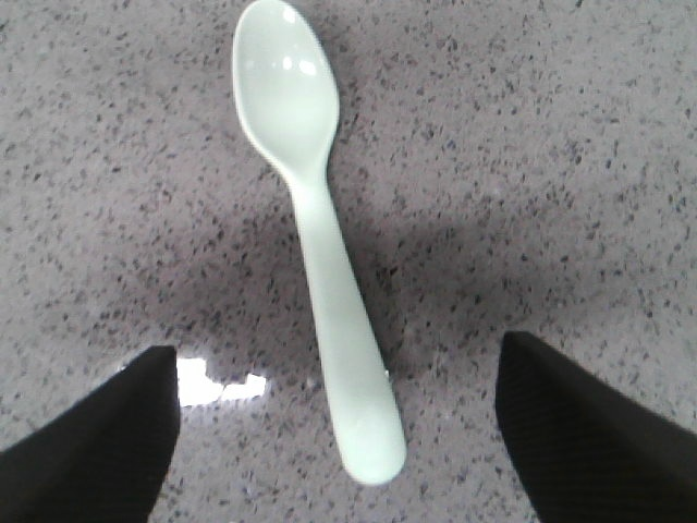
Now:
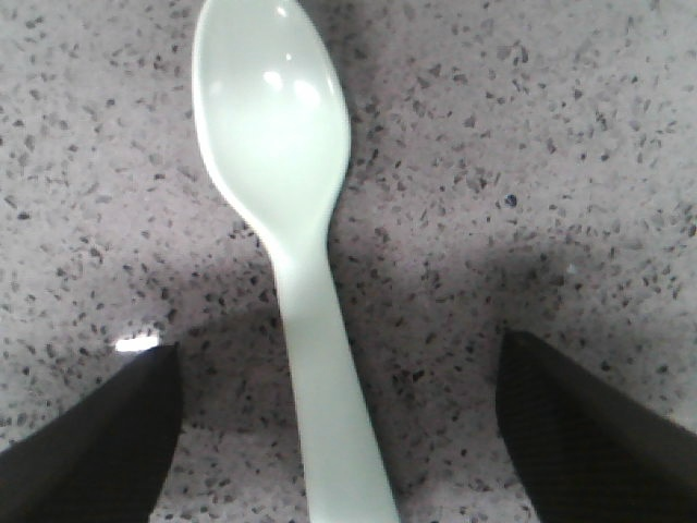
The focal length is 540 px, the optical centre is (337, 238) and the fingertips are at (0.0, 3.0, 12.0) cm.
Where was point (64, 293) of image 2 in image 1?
[145, 222]
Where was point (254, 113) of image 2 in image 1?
[274, 87]
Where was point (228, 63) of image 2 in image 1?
[256, 52]
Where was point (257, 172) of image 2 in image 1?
[277, 128]
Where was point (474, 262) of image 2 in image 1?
[428, 189]
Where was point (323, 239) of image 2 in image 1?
[324, 175]
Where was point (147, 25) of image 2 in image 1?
[198, 35]
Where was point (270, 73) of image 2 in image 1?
[284, 59]
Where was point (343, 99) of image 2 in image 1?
[333, 76]
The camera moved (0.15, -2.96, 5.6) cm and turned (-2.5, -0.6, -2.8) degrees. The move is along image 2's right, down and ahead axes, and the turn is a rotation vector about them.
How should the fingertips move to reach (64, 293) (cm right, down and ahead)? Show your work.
Same point in image 1: (145, 222)
Lens distortion: small
Without the rotation = (145, 222) rotated by (2.5, 0.6, 2.8) degrees = (152, 189)
Shift in y = 189 - 293 = -104 px
Pixels from centre = 189 - 238 = -49 px
Depth = (focal length * move down - pixels from centre * move ahead) / shift = (540 * (-2.96) - (-49) * 5.6) / (-104) = (-1598.4 - (-274.4)) / (-104) = -1324 / (-104) = 12.7 cm
Right of the camera = (x - centre x) * depth / focal length = (64 - 337) * 12.7 / 540 = -6.4 cm
Down from the camera = (y - centre y) * depth / focal length = (293 - 238) * 12.7 / 540 = 1.3 cm
From the fingertips = (right, down, depth) - fingertips = (-6.4, 1.3, 12.7) - (0.0, 3.0, 12.0) = (-6.4, -1.7, 0.7) cm
Between the fingers? no
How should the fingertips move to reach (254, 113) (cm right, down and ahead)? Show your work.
Same point in image 1: (274, 87)
Lens distortion: small
Without the rotation = (274, 87) rotated by (2.5, 0.6, 2.8) degrees = (287, 59)
Shift in y = 59 - 113 = -54 px
Pixels from centre = 59 - 238 = -179 px
Depth = (focal length * move down - pixels from centre * move ahead) / shift = (540 * (-2.96) - (-179) * 5.6) / (-54) = (-1598.4 - (-1002.4)) / (-54) = -596 / (-54) = 11.0 cm
Right of the camera = (x - centre x) * depth / focal length = (254 - 337) * 11.0 / 540 = -1.7 cm
Down from the camera = (y - centre y) * depth / focal length = (113 - 238) * 11.0 / 540 = -2.5 cm
From the fingertips = (right, down, depth) - fingertips = (-1.7, -2.5, 11.0) - (0.0, 3.0, 12.0) = (-1.7, -5.5, -1.0) cm
Between the fingers? no
